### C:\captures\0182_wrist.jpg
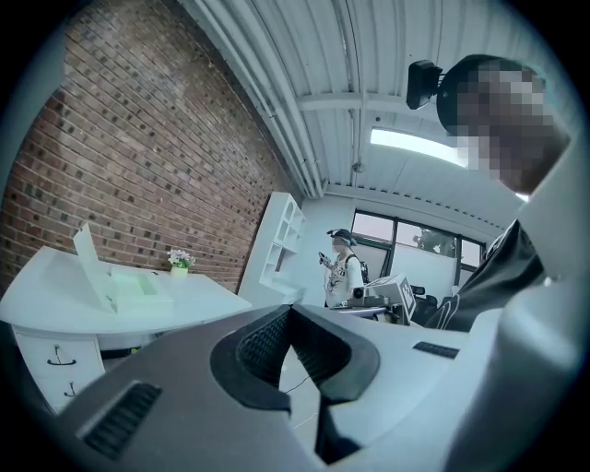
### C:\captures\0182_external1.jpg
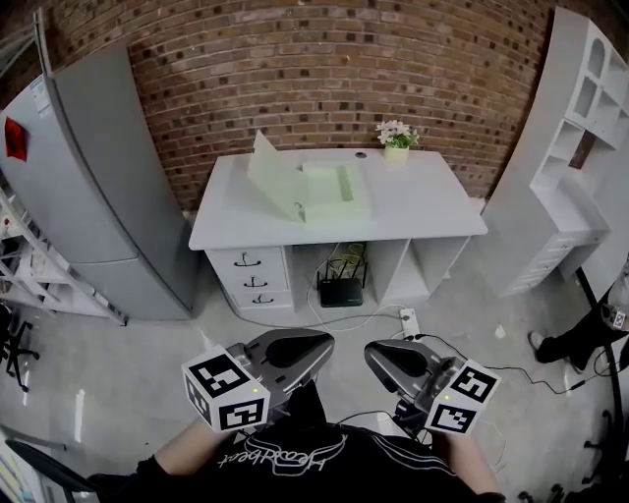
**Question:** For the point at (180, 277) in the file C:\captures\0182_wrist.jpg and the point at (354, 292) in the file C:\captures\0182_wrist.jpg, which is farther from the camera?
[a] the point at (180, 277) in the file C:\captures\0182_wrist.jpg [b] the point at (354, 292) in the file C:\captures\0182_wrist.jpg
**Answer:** a

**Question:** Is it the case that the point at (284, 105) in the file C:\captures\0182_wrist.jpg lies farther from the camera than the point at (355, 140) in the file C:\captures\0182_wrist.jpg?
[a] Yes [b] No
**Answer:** b

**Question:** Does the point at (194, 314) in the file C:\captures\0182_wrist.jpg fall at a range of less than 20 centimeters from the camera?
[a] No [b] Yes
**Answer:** a

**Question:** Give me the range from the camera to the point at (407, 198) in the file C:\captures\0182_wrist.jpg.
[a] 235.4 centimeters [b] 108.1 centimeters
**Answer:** a

